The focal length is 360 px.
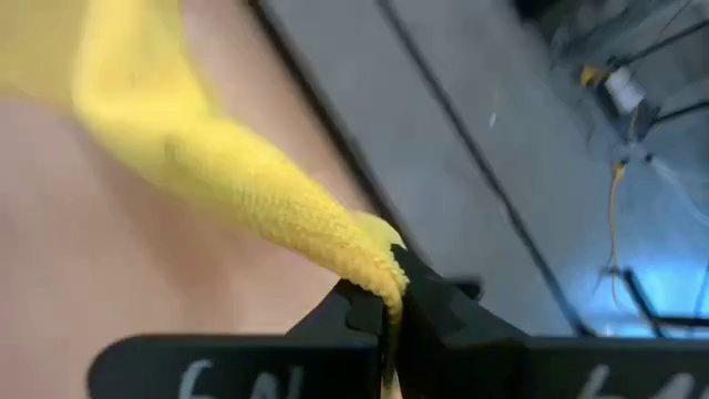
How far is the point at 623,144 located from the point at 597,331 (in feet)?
4.91

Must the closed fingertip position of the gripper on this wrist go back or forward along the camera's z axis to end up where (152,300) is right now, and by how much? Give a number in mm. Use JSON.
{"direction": "forward", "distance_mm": 224}

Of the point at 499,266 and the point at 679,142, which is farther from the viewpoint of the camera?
the point at 679,142

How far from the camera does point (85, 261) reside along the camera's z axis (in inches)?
12.43

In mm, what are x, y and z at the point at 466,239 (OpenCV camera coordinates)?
(556, 194, 1756)

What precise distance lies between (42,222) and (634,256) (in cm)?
305.2

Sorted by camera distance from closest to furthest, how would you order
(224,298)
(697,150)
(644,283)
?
1. (224,298)
2. (644,283)
3. (697,150)

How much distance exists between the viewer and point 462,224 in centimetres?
176.6

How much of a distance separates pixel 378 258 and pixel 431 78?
1.97 m

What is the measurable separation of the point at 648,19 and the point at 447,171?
1904 mm

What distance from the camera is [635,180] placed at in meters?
2.67

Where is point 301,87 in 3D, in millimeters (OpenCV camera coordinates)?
(-65, -144, 458)

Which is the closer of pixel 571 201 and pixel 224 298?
pixel 224 298

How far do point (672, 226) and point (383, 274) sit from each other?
3670 mm

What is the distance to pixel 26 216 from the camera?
11.93 inches

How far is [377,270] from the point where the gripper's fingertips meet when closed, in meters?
0.03

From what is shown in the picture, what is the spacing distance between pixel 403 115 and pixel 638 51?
2.16 metres

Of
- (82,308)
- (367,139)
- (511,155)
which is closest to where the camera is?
(82,308)

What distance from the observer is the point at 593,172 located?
95.82 inches

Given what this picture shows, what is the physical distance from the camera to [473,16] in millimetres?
2197

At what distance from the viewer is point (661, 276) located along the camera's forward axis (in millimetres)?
2509

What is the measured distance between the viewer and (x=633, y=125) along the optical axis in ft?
8.61

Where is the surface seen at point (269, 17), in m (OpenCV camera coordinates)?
(-0.105, -0.230, 0.449)

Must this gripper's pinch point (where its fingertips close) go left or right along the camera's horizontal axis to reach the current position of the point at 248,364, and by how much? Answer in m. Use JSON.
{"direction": "left", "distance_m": 0.021}

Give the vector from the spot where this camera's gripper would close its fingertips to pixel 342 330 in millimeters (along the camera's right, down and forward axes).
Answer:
(-12, 3, -50)

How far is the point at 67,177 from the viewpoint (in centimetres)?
32.3

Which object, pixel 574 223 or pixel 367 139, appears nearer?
pixel 367 139
